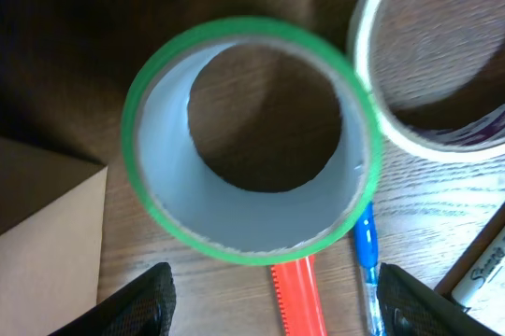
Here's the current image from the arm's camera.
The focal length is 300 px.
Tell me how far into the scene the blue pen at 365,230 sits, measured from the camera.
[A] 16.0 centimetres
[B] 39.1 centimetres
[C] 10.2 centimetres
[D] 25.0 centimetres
[A] 16.0 centimetres
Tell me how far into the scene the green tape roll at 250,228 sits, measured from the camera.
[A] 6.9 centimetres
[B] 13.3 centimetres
[B] 13.3 centimetres
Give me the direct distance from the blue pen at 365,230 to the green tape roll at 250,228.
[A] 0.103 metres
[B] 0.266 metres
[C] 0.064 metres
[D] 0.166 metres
[C] 0.064 metres
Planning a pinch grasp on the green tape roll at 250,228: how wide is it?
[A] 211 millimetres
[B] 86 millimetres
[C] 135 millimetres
[B] 86 millimetres
